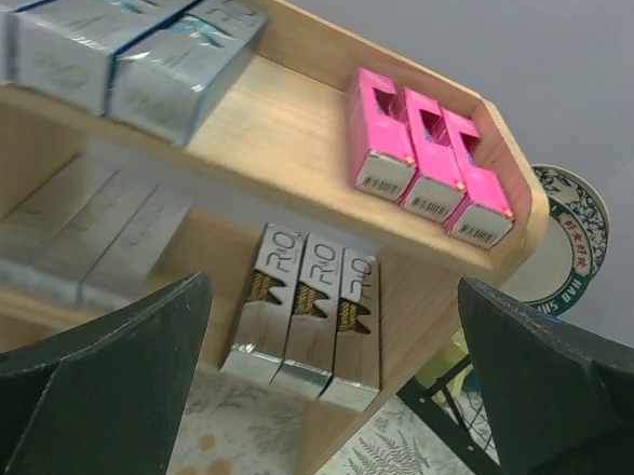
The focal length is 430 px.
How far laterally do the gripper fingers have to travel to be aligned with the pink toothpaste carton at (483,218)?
4.0 in right
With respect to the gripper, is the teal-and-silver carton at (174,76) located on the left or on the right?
Left
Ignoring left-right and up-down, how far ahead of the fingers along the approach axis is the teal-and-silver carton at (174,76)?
5.1 in
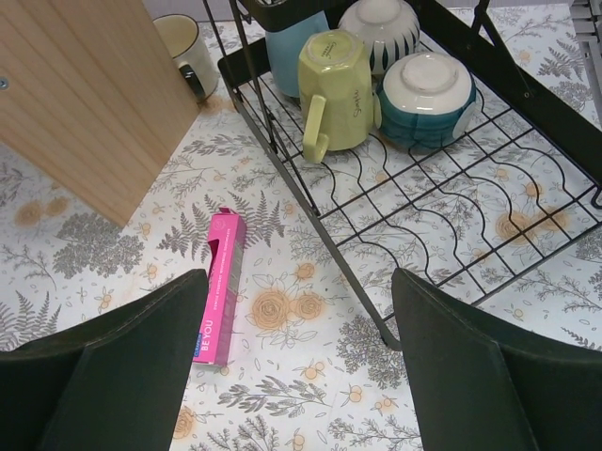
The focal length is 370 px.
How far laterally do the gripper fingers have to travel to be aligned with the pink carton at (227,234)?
3.1 in left
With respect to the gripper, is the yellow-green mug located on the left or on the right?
Right
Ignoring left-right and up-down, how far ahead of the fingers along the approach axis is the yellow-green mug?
10.1 in
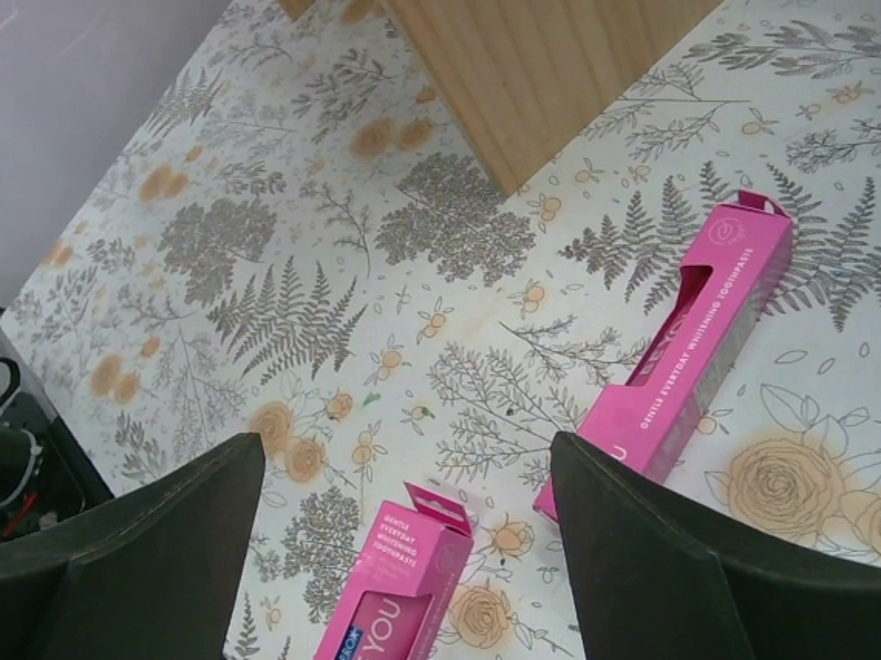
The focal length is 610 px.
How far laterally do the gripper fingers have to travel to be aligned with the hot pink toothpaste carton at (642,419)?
3.8 in right
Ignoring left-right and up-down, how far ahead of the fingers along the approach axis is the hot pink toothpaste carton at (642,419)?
2.4 in
